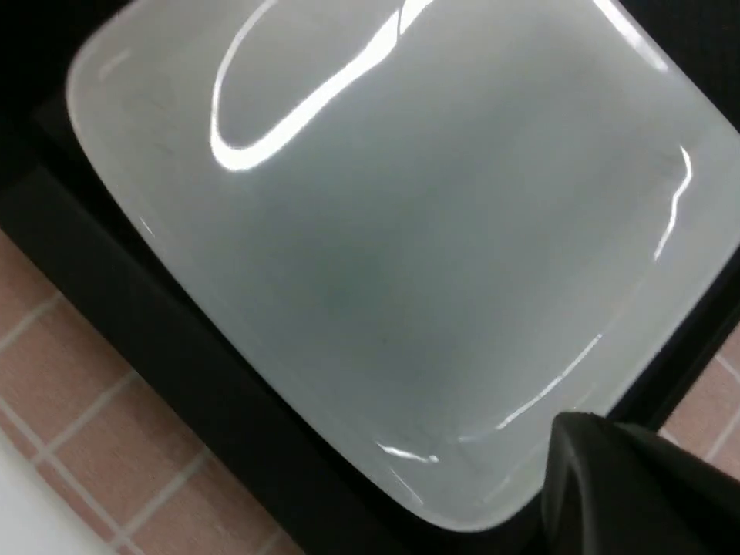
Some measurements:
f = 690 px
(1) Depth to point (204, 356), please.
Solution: Approximately 0.257 m.
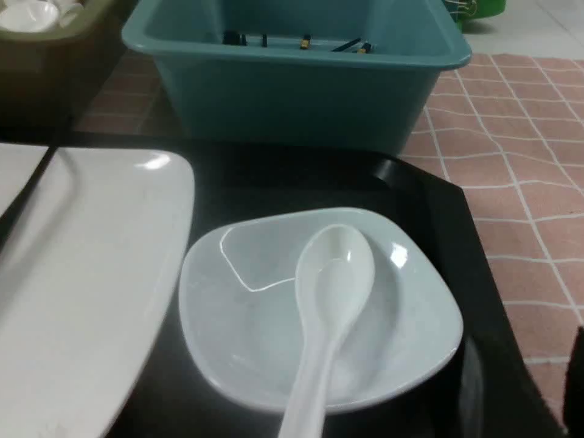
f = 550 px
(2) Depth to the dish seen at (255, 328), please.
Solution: Approximately 0.293 m.
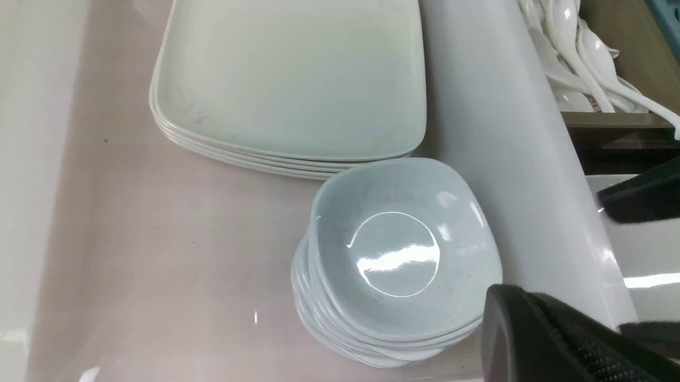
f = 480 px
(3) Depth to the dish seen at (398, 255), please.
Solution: Approximately 0.353 m.
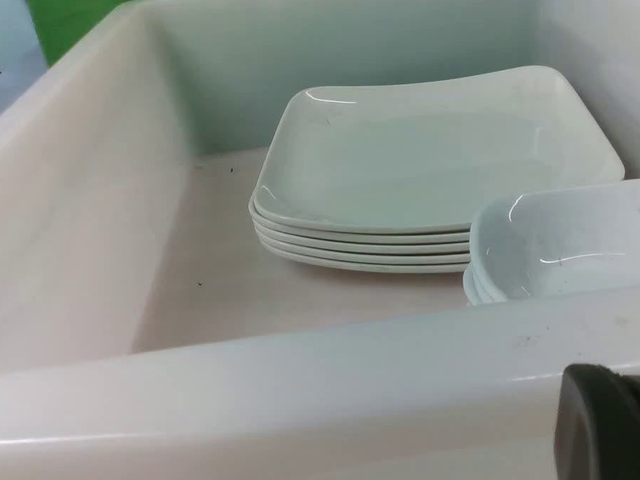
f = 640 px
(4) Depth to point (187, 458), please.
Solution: Approximately 0.154 m.
